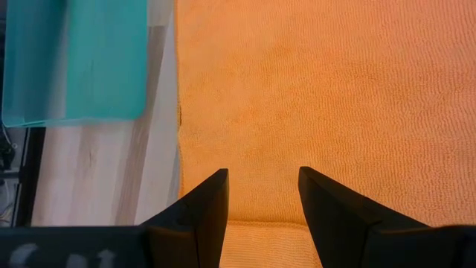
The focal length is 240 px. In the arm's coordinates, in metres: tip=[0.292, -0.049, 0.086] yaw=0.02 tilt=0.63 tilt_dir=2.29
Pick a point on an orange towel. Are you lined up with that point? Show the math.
Orange towel: at (320, 89)
Spot straight below the gripper: (302, 172)
Error right in the image ≈ 0.017 m
Error up in the image ≈ 0.066 m
Image right, in the arm's axes = (cos(yaw), sin(yaw)) = (cos(0.02), sin(0.02)) = (1.000, 0.020)
Image up, in the arm's axes = (-sin(yaw), cos(yaw)) = (-0.020, 1.000)
Move = error right × image right + error up × image up = 0.017 × (1.000, 0.020) + 0.066 × (-0.020, 1.000) = (0.016, 0.066) m
Goal = tip + move = (0.292, -0.049) + (0.016, 0.066) = (0.308, 0.017) m
Distance to move = √(0.016² + 0.066²) = 0.068 m
Lined up (within 0.02 m)? 0.068 ≥ 0.02, so no
